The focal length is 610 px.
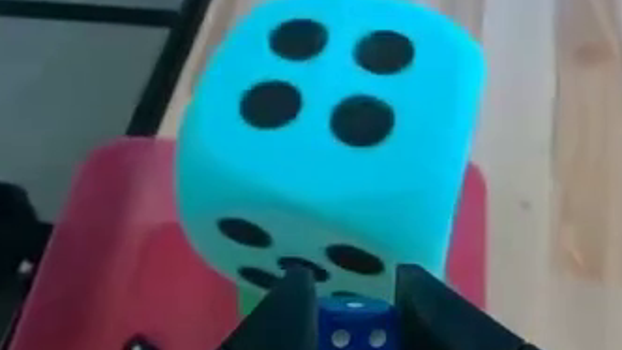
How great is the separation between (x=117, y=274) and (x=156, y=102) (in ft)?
0.40

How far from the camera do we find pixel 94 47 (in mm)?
1639

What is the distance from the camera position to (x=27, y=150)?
1.46 meters

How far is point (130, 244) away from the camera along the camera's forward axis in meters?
0.32

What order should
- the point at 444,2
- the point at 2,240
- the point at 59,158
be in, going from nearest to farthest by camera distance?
the point at 444,2 → the point at 2,240 → the point at 59,158

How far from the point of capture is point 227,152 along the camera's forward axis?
0.527ft

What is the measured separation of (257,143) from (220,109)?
1.6cm

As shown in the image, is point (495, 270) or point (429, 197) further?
point (495, 270)

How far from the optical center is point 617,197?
318 mm

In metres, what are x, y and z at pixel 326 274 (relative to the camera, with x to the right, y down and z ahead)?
(0.005, 0.030, 0.180)

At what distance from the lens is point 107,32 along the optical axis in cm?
166.7

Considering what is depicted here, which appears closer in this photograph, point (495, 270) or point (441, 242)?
point (441, 242)

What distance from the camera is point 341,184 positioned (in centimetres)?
15.3

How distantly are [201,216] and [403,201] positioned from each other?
0.06 metres

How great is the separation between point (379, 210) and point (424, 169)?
0.052ft

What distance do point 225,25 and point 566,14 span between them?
0.729ft

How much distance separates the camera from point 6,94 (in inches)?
62.07

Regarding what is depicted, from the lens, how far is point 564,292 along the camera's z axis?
11.56 inches

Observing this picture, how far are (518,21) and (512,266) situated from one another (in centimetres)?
17.2

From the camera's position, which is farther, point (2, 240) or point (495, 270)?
point (2, 240)

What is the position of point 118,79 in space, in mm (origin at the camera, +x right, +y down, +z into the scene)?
(-488, -242, 1558)

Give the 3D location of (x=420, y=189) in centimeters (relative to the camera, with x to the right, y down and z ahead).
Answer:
(2.7, 0.4, 15.3)

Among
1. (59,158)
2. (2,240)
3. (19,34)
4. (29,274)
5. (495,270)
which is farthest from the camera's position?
(19,34)
